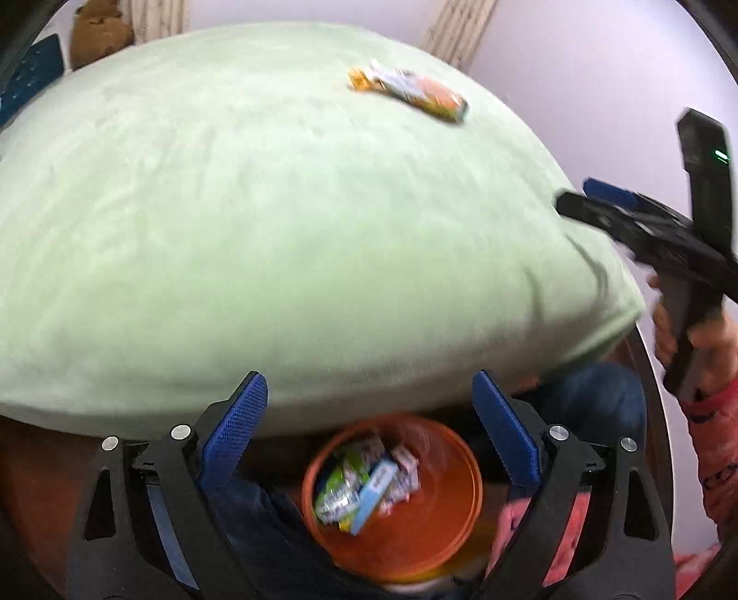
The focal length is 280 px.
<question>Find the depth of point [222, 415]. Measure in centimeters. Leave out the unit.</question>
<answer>8</answer>
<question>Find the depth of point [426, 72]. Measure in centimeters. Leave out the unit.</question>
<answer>51</answer>
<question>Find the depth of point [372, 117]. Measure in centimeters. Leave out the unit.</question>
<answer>28</answer>
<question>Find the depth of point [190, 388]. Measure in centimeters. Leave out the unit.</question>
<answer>12</answer>
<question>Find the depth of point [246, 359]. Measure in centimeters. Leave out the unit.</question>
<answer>13</answer>
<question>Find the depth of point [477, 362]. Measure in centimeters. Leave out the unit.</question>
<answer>17</answer>
